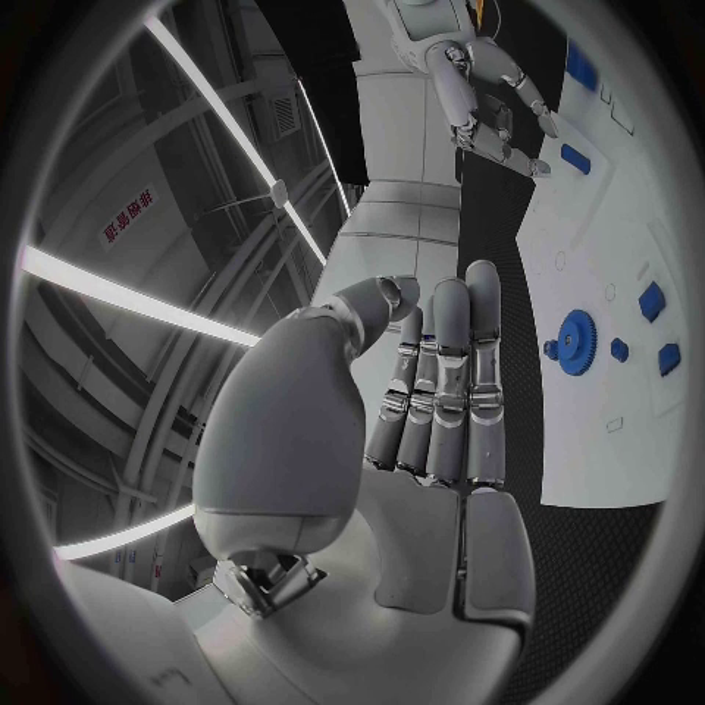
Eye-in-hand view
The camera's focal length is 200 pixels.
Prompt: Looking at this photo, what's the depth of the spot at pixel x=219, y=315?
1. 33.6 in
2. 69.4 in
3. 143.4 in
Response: 2

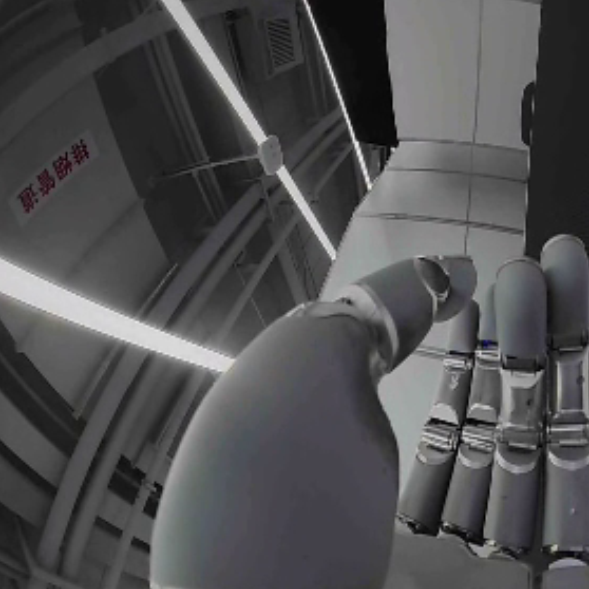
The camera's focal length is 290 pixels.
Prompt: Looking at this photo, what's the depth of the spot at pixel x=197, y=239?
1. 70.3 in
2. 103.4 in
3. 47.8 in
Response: 2

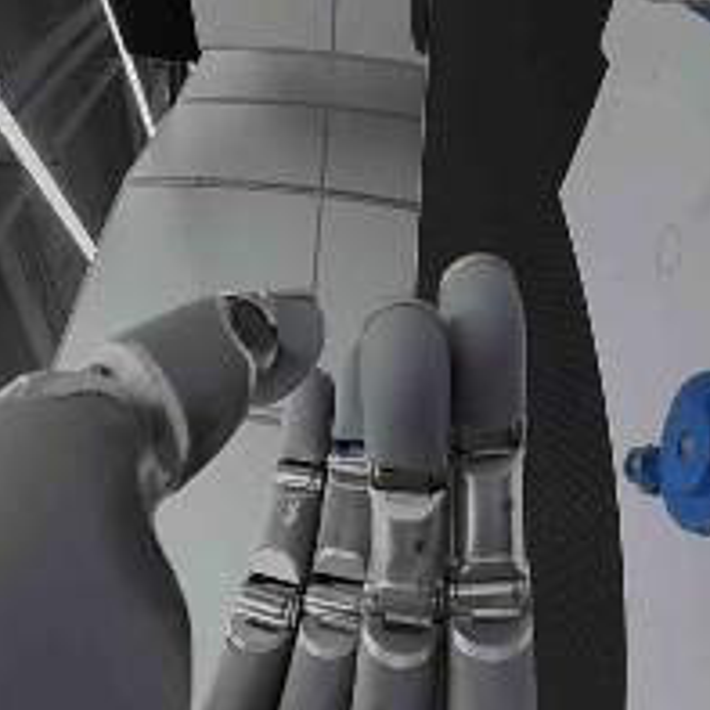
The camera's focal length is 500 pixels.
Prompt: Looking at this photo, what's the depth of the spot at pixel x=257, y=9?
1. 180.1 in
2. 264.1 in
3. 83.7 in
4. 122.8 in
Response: 3

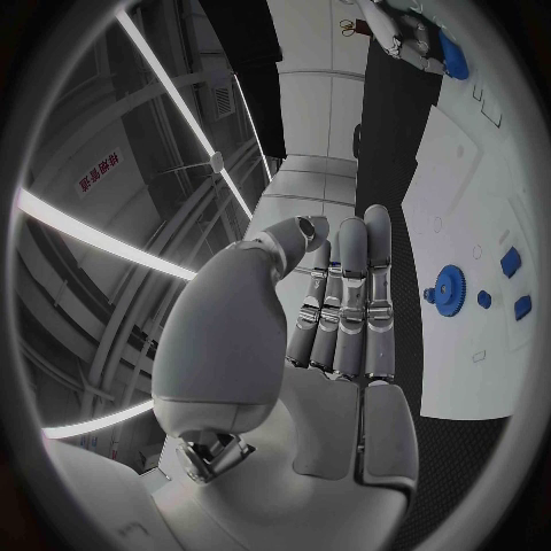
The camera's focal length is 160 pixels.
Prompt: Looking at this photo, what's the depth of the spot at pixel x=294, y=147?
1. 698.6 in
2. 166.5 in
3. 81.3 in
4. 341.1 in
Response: 3

